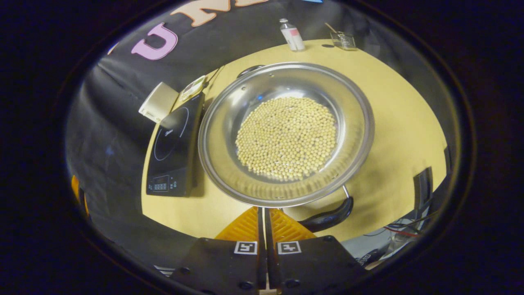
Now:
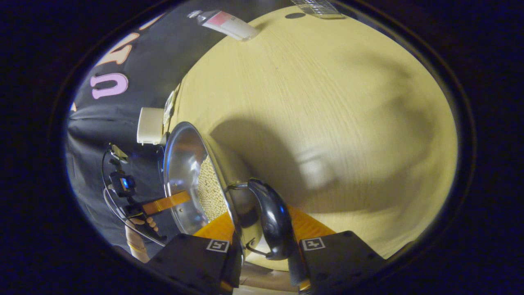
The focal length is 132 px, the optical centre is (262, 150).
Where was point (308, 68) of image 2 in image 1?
[342, 67]
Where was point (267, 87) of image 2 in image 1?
hidden
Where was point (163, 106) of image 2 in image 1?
[181, 89]
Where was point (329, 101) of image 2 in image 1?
[355, 78]
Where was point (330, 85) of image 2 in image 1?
[354, 74]
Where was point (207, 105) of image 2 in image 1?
hidden
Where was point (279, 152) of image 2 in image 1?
hidden
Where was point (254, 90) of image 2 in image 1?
hidden
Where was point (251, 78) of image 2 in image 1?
hidden
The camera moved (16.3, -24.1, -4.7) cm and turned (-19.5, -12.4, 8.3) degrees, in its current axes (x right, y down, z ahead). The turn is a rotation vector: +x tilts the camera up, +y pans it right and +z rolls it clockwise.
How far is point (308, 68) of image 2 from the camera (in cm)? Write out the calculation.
In image 1: (342, 67)
Lens distortion: too large to triangulate
Estimated depth ≈ 14.1 cm
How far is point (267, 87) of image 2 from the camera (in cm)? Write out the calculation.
In image 1: hidden, so can't triangulate
Estimated depth ≈ 18.2 cm
